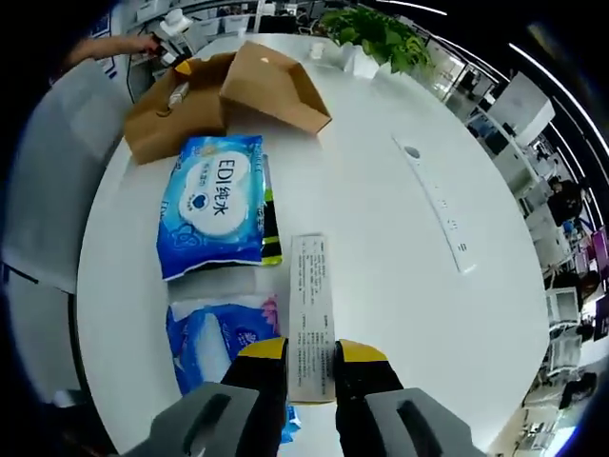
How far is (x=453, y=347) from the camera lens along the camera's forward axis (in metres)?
0.201

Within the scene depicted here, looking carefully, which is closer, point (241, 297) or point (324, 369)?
point (324, 369)

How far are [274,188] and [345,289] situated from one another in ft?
0.477

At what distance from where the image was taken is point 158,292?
161 millimetres

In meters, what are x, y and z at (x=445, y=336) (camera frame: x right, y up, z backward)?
(0.178, -0.122, -0.205)

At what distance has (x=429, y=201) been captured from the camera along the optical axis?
0.294 m

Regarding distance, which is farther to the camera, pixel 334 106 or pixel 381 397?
pixel 334 106

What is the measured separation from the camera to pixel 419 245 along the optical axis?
25.1cm

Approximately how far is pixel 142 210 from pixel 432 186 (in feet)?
1.521

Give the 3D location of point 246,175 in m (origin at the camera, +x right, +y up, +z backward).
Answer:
(-0.069, 0.074, -0.196)

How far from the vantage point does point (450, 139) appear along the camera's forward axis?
1.494 ft

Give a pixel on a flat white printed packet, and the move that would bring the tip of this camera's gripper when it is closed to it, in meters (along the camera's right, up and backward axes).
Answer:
(313,314), offset (-0.011, 0.014, 0.012)

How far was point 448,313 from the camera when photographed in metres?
0.220

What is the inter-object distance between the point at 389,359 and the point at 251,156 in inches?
10.86

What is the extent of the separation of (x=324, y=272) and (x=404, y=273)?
141 mm

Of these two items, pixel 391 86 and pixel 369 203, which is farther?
pixel 391 86

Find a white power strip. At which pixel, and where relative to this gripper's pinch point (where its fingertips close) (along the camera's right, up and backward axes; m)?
[438, 205], offset (0.207, 0.125, -0.168)

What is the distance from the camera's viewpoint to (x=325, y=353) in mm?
97

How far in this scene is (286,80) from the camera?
337mm
